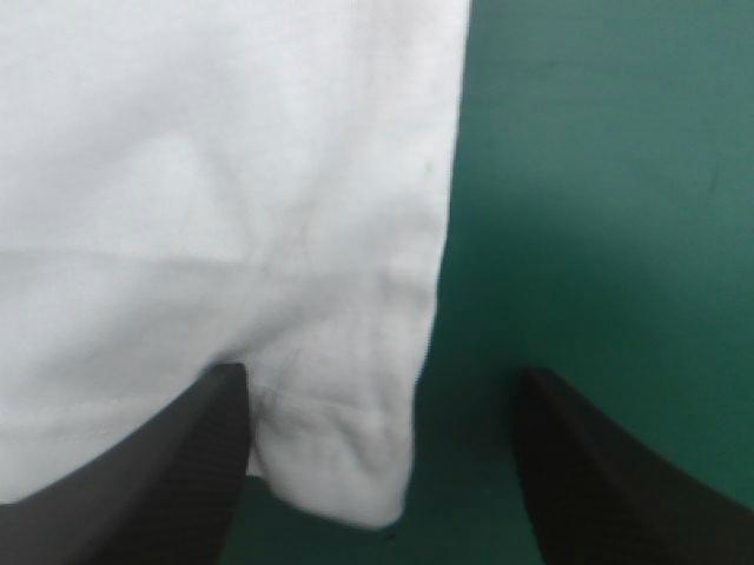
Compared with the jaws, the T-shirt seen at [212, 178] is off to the left.
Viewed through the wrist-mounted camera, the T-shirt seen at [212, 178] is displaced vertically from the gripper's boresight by five centimetres up.
